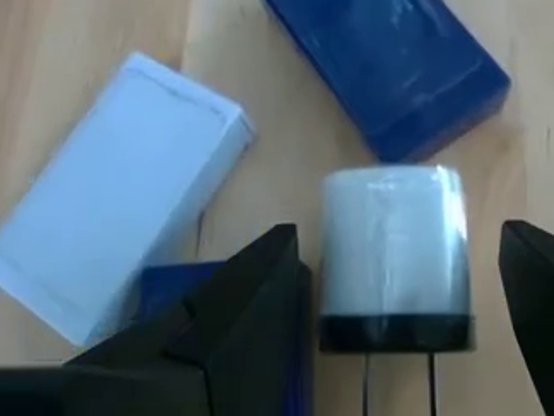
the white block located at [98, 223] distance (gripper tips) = 7.1 cm
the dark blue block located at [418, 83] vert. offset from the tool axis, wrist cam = up by 2.7 cm
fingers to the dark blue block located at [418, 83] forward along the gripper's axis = 2.7 cm
